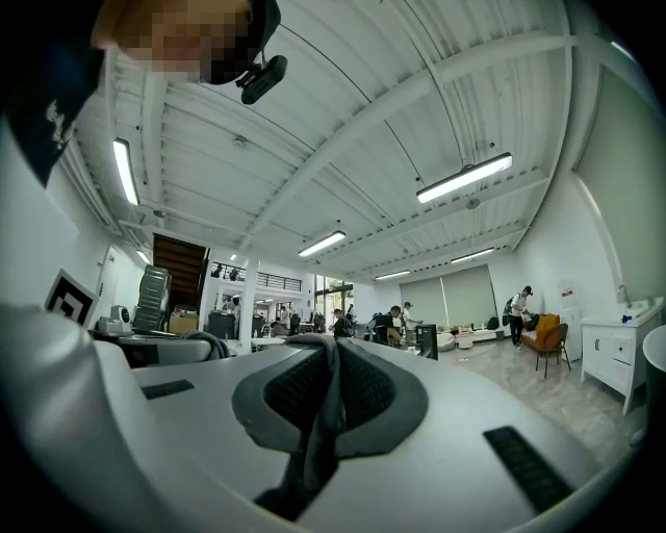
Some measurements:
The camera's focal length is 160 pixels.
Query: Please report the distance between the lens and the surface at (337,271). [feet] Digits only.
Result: 15.9
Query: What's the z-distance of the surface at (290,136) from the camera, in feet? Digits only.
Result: 4.4
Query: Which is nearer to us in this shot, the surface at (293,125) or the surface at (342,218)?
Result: surface at (293,125)
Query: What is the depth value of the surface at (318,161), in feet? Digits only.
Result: 4.7
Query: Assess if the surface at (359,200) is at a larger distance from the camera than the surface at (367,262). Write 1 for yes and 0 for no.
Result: 0
